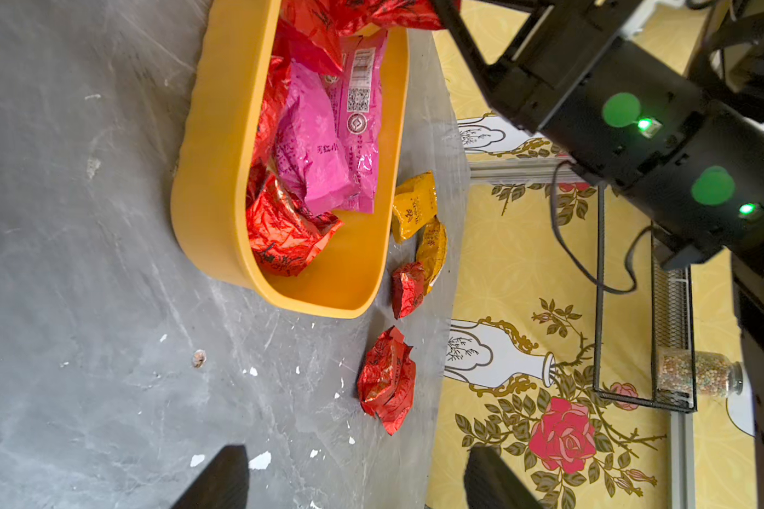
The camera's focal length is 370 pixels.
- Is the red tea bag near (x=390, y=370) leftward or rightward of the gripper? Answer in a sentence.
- Measured against the claw, the red tea bag near (x=390, y=370) lies right.
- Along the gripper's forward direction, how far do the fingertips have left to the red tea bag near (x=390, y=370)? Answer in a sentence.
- In the gripper's forward direction, the gap from the tips to the red tea bag near (x=390, y=370) measures 10.0 in.
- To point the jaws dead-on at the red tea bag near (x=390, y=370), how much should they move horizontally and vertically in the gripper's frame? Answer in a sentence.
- The sideways and vertical offset from the gripper's axis to the red tea bag near (x=390, y=370) is 1.8 in to the right and 8.0 in down.
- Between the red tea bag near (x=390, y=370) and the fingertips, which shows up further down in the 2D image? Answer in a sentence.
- In the 2D image, the fingertips appear further down.
